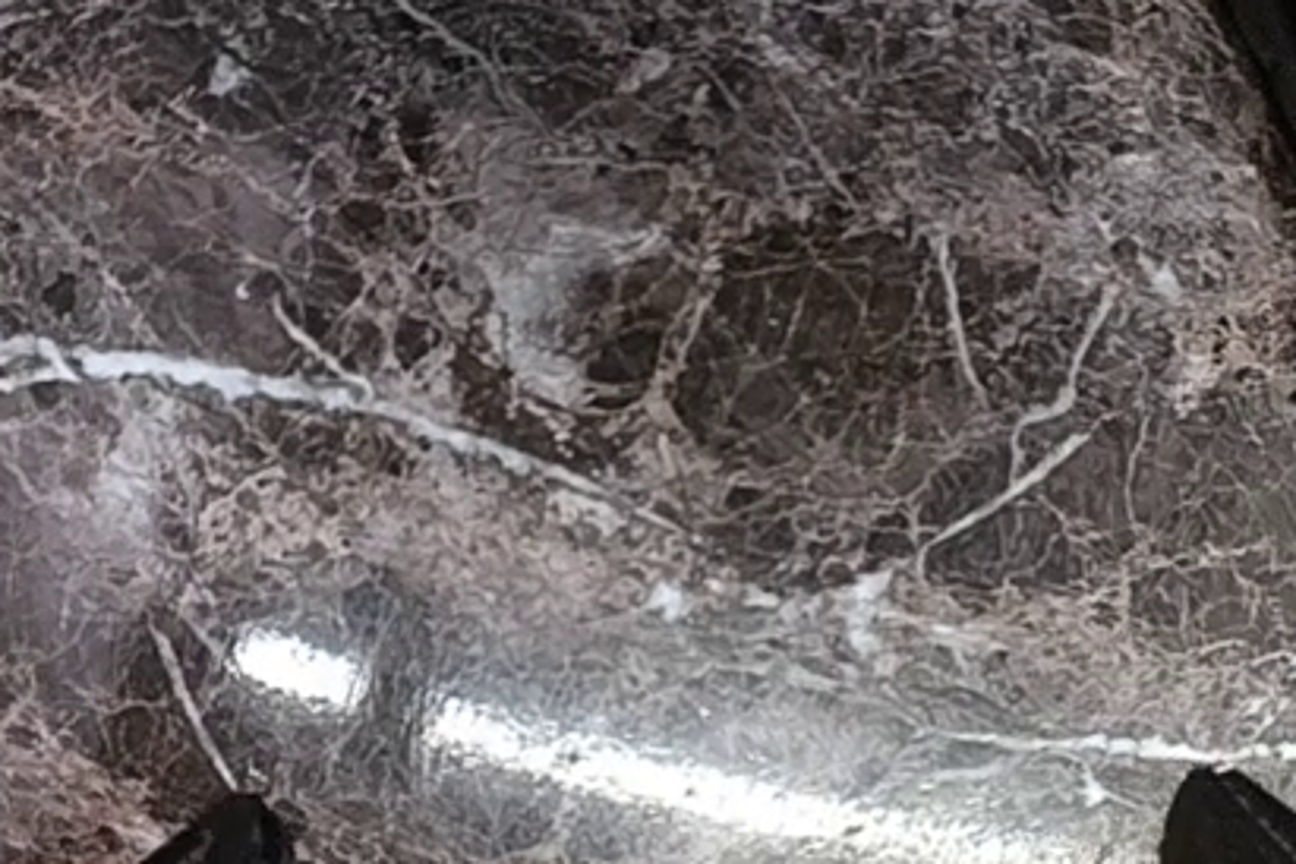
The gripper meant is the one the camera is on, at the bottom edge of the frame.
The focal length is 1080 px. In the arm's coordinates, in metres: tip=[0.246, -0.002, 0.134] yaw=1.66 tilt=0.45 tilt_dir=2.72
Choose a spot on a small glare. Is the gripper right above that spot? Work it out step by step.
Small glare: at (323, 676)
Spot straight below the gripper: (594, 538)
Error right in the picture ~ -0.059 m
Error up in the picture ~ -0.028 m
Picture right, in the arm's axes = (cos(yaw), sin(yaw)) = (cos(1.66), sin(1.66)) = (-0.089, 0.996)
Picture up, in the arm's axes = (-sin(yaw), cos(yaw)) = (-0.996, -0.089)
Move = error right * picture right + error up * picture up = -0.059 * (-0.089, 0.996) + (-0.028) * (-0.996, -0.089) = (0.033, -0.056) m
Target = tip + move = (0.246, -0.002) + (0.033, -0.056) = (0.279, -0.058) m
Length of the move = sqrt(0.033**2 + (-0.056)**2) = 0.065 m
Lined up (within 0.02 m)? 0.065 >= 0.02, so no
